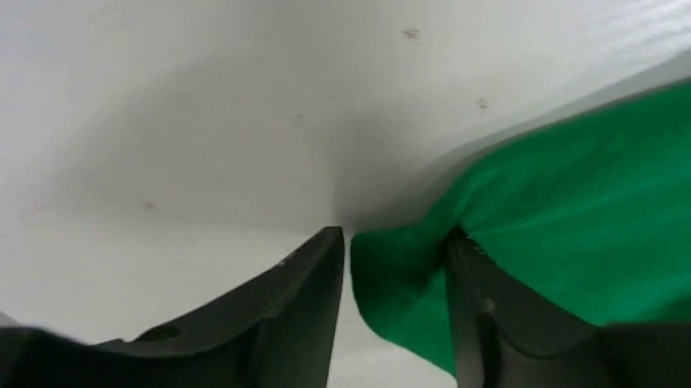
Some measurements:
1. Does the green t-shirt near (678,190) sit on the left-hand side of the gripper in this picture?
nope
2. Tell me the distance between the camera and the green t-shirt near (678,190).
around 0.129 m
